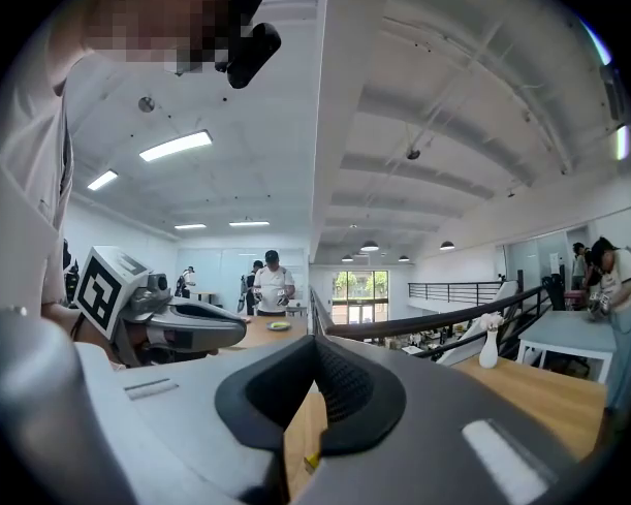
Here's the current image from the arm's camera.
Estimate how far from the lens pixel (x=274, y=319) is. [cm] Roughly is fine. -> 176 cm
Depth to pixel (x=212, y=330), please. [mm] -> 139 mm
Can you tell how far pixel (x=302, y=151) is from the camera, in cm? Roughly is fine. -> 275 cm
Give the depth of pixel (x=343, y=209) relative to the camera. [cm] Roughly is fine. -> 491 cm
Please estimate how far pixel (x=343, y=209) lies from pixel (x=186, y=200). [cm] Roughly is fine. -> 513 cm
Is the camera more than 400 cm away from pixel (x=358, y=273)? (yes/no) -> Yes
